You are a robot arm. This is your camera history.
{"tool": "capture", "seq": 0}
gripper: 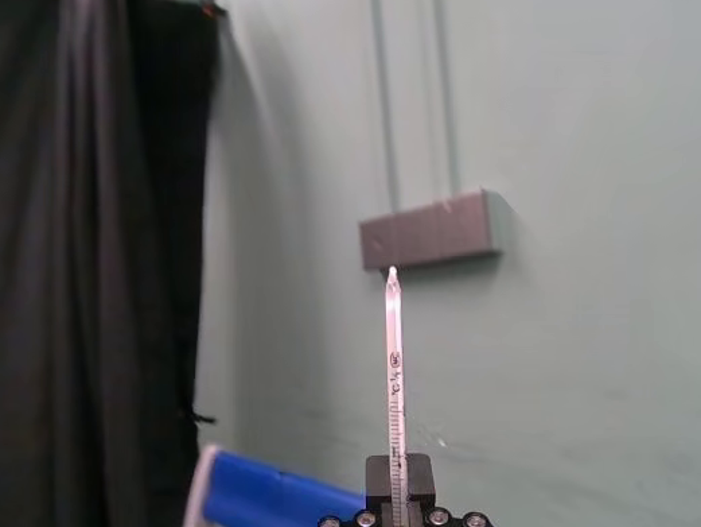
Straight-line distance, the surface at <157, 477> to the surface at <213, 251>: 63.6cm.
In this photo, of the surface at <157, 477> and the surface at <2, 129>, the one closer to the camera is the surface at <157, 477>.
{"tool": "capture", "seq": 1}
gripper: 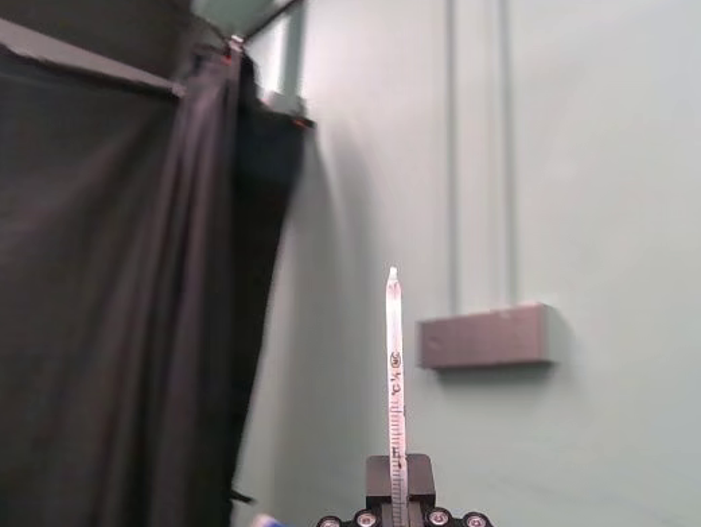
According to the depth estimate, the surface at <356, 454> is 110.8cm from the camera.
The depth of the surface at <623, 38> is 80.0cm.
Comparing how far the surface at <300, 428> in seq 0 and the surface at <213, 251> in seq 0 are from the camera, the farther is the surface at <213, 251> in seq 0.
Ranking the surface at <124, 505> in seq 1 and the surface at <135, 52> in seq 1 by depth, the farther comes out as the surface at <135, 52> in seq 1.
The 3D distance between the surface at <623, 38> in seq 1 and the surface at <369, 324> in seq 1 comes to 70.4cm.
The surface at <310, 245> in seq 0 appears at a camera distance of 110.4cm.
